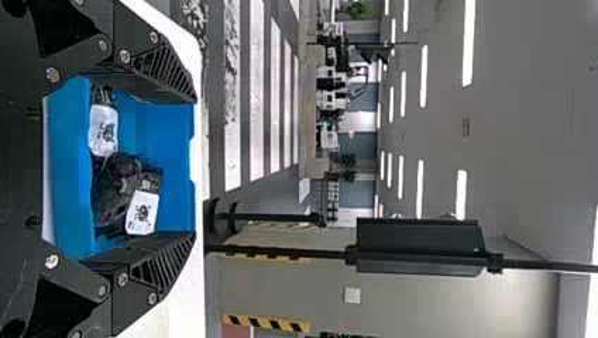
For this image, determine the depth of the spot at pixel (224, 78). Reply in plain English.

The spot at pixel (224, 78) is at a depth of 2.75 m.

Estimate the real-world distance between the spot at pixel (505, 272) and the spot at pixel (351, 295). Reply in plain English.

From the spot at pixel (505, 272) to the spot at pixel (351, 295) it is 1.20 m.

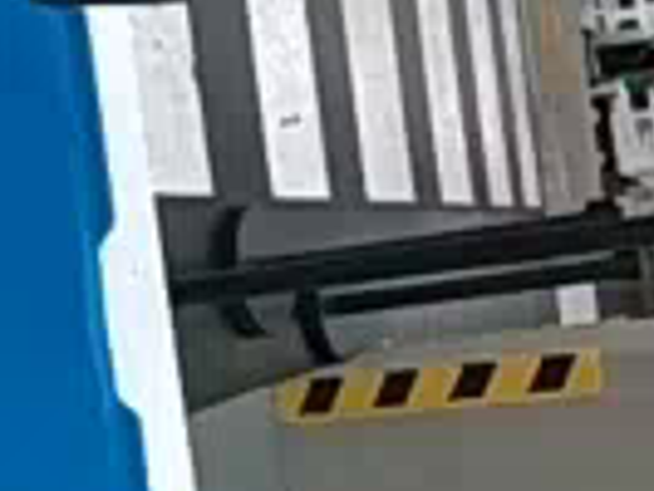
For this image, determine the depth of the spot at pixel (607, 41). Reply in plain English.

The spot at pixel (607, 41) is at a depth of 9.58 m.

Estimate the real-world distance between the spot at pixel (317, 272) and the spot at pixel (469, 218). Reply in plain English.

From the spot at pixel (317, 272) to the spot at pixel (469, 218) it is 3.09 m.

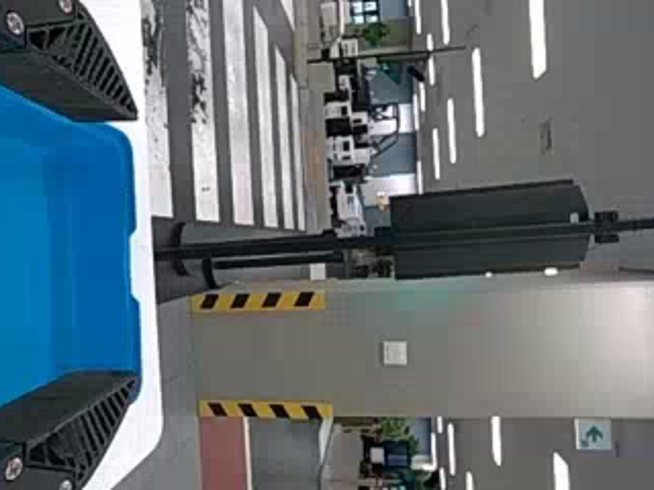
For this image, determine the depth of the spot at pixel (58, 270). Reply in plain English.

The spot at pixel (58, 270) is at a depth of 0.49 m.

Estimate the real-world distance between the spot at pixel (630, 56) and the spot at pixel (618, 270). Reply in plain English.

From the spot at pixel (630, 56) to the spot at pixel (618, 270) it is 1.36 m.

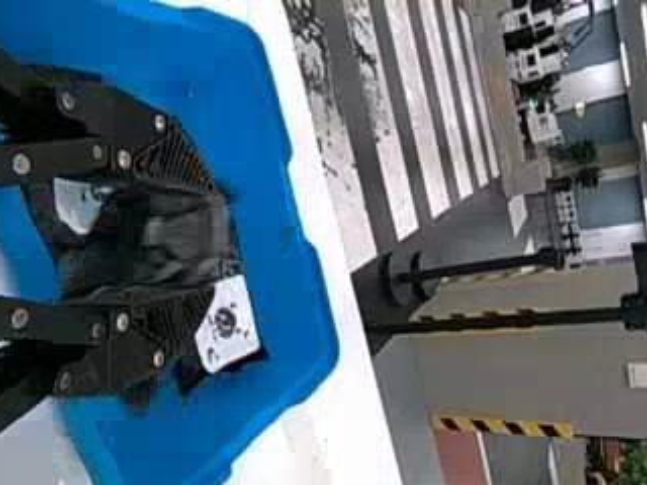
For this image, determine the depth of the spot at pixel (413, 241). Reply in plain English.

The spot at pixel (413, 241) is at a depth of 2.92 m.

Estimate the real-world distance between the spot at pixel (96, 207) and the spot at pixel (391, 411). Reply in plain English.

From the spot at pixel (96, 207) to the spot at pixel (391, 411) it is 2.26 m.

